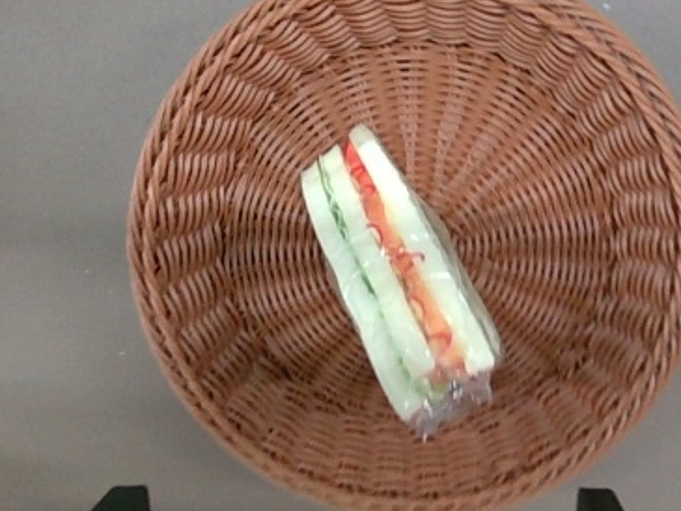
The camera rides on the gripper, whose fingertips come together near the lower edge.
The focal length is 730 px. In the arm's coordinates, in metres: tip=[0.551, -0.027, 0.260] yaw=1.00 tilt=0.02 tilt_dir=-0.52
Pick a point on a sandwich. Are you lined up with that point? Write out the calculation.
Sandwich: at (402, 276)
Going straight down, the gripper lands at: (392, 322)
Offset right in the picture ≈ 0.004 m
Offset up in the picture ≈ 0.017 m
Picture right, in the arm's axes = (cos(yaw), sin(yaw)) = (cos(1.00), sin(1.00)) = (0.540, 0.841)
Picture up, in the arm's axes = (-sin(yaw), cos(yaw)) = (-0.841, 0.540)
Move = offset right × picture right + offset up × picture up = 0.004 × (0.540, 0.841) + 0.017 × (-0.841, 0.540) = (-0.012, 0.013) m
New position = tip + move = (0.551, -0.027) + (-0.012, 0.013) = (0.539, -0.014) m
Length of the move = √((-0.012)² + 0.013²) = 0.018 m
Lined up (within 0.02 m)? 0.018 < 0.02, so yes
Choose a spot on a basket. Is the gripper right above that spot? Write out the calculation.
Basket: at (213, 183)
Going straight down, the gripper lands at: (392, 322)
Offset right in the picture ≈ -0.098 m
Offset up in the picture ≈ 0.054 m
Picture right, in the arm's axes = (cos(yaw), sin(yaw)) = (cos(1.00), sin(1.00)) = (0.540, 0.841)
Picture up, in the arm's axes = (-sin(yaw), cos(yaw)) = (-0.841, 0.540)
Move = offset right × picture right + offset up × picture up = -0.098 × (0.540, 0.841) + 0.054 × (-0.841, 0.540) = (-0.098, -0.053) m
New position = tip + move = (0.551, -0.027) + (-0.098, -0.053) = (0.453, -0.080) m
Length of the move = √((-0.098)² + (-0.053)²) = 0.111 m
Lined up (within 0.02 m)? 0.111 ≥ 0.02, so no
